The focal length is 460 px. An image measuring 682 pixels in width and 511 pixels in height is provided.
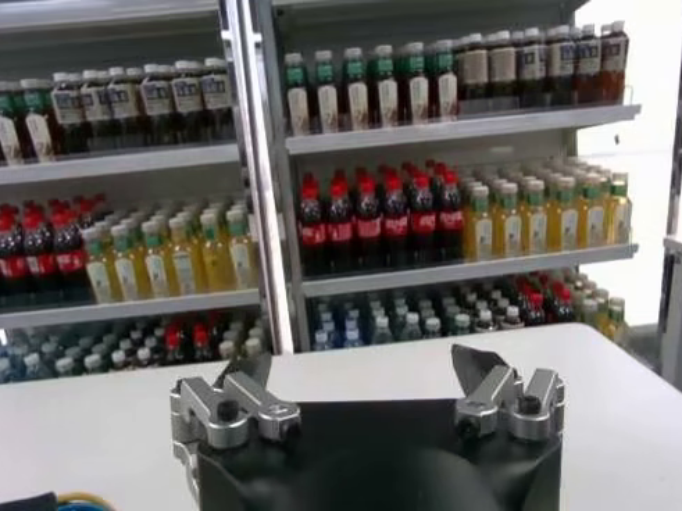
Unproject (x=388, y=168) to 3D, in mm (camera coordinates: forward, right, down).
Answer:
(1340, 138, -252)

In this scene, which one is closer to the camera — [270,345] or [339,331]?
[270,345]

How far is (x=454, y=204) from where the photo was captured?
3.799ft

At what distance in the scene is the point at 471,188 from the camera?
46.43 inches

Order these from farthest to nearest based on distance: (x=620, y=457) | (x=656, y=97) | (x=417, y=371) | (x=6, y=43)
(x=656, y=97), (x=6, y=43), (x=417, y=371), (x=620, y=457)

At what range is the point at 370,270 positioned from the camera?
47.10 inches

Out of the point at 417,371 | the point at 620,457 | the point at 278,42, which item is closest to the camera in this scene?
the point at 620,457

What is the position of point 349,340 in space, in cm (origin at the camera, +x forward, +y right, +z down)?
(121.9, 2.3, 22.6)

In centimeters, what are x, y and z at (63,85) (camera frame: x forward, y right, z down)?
(110.5, -65.8, -40.3)

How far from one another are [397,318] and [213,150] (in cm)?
63.7

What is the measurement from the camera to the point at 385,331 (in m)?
1.209

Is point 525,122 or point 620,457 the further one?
point 525,122

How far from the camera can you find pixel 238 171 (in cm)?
143.8

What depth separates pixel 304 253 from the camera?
117.4cm

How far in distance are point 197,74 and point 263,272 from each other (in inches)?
20.11

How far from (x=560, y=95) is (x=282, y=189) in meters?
0.734

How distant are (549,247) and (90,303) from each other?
1196mm

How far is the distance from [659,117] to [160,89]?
5.282ft

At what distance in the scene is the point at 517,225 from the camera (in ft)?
3.831

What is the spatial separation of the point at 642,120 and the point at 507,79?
77.8 cm

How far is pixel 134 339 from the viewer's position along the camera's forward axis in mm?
1314

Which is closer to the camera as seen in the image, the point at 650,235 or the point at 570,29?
the point at 570,29

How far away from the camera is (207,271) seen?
1183mm
